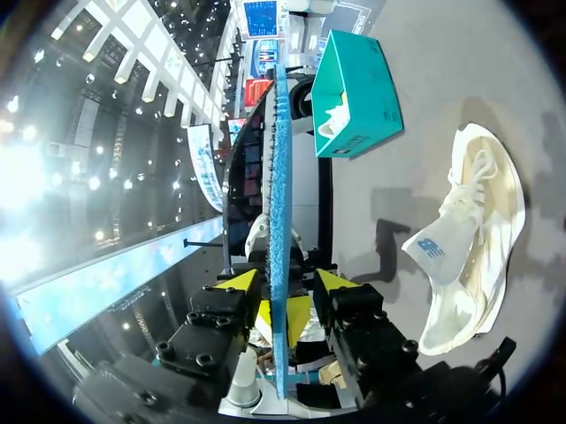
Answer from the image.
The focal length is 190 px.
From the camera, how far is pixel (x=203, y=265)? 260.4 inches
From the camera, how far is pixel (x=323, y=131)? 23.5 inches
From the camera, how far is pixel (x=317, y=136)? 26.7 inches
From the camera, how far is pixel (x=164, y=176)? 214.3 inches
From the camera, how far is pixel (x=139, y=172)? 172.0 inches
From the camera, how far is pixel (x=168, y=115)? 206.2 inches
